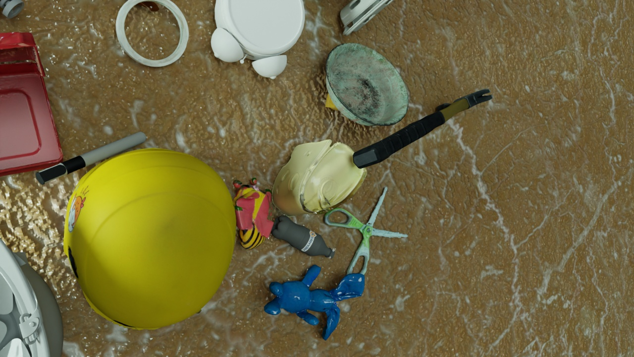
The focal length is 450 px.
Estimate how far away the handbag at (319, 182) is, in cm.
66.6
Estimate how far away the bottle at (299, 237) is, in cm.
69.8
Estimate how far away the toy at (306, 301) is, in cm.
68.0
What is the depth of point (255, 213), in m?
0.631
